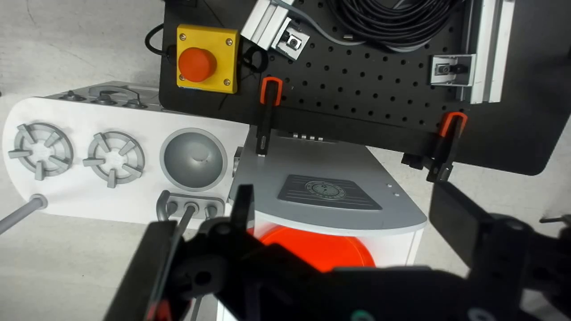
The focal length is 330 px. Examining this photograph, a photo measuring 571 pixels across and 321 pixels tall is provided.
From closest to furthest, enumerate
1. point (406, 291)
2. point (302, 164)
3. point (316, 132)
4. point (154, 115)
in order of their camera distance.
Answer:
point (406, 291) → point (316, 132) → point (302, 164) → point (154, 115)

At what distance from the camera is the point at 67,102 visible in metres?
0.74

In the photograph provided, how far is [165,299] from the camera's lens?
0.08 metres

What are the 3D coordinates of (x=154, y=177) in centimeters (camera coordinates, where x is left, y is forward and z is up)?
(31.7, 79.6, -4.1)

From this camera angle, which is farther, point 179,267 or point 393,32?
point 393,32

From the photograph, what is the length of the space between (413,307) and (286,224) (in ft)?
0.95

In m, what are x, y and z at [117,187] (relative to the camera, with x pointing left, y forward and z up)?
(0.410, 0.803, -0.067)

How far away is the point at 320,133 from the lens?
19.07 inches

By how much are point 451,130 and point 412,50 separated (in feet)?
0.44

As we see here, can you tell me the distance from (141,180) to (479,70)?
2.387ft

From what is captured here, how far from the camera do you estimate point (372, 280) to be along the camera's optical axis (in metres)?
0.09

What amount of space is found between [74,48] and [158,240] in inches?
50.58

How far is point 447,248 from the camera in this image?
55.40 inches

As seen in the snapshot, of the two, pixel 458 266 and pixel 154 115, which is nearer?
pixel 154 115

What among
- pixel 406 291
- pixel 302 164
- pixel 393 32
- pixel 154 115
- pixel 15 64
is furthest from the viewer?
pixel 15 64

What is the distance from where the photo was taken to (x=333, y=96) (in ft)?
1.50

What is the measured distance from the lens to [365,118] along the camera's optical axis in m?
0.47

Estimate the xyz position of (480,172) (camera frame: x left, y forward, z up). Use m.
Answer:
(-0.768, 1.284, -0.049)

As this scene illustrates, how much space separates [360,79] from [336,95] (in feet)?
0.13

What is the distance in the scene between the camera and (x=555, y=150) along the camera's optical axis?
125.9 centimetres

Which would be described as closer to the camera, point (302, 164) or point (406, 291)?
point (406, 291)

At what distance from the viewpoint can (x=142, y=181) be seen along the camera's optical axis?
2.625ft

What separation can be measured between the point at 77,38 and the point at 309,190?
3.576ft
